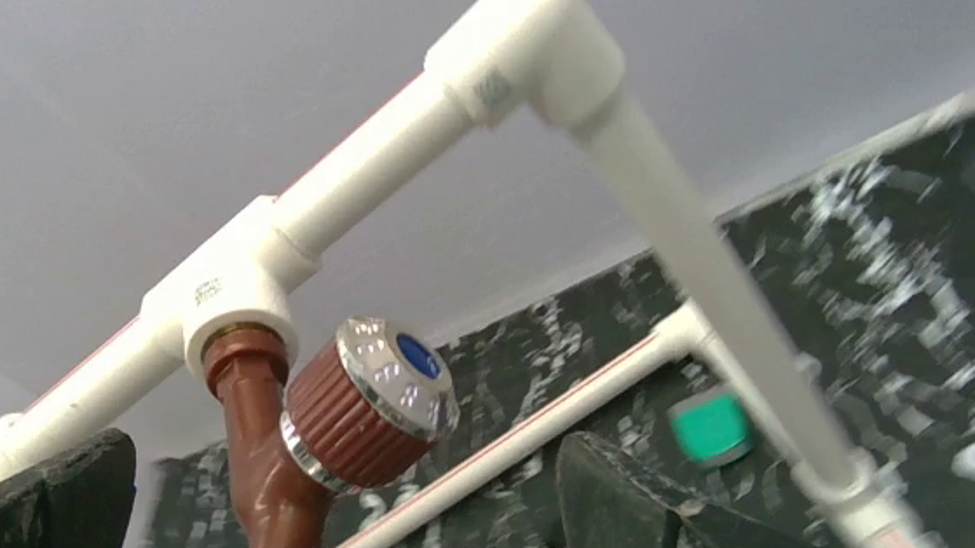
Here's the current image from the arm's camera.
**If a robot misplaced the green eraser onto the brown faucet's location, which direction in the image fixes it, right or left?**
Right

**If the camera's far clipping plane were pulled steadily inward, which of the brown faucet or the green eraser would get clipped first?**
The green eraser

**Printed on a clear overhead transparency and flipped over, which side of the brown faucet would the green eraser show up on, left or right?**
Left

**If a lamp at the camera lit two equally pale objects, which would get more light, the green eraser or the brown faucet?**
The brown faucet

